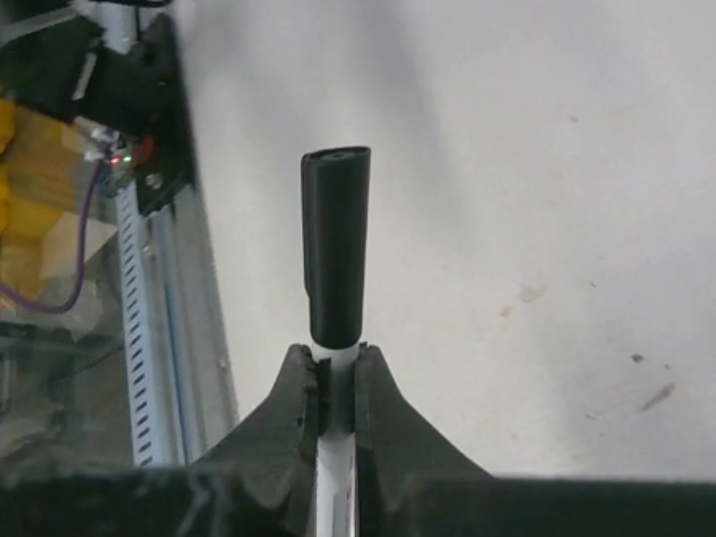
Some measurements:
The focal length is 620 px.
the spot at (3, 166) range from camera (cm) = 79
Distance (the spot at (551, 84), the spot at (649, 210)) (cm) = 8
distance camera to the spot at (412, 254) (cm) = 32
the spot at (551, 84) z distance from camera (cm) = 29
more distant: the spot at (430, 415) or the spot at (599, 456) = spot at (430, 415)
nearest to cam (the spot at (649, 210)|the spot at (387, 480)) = spot at (387, 480)
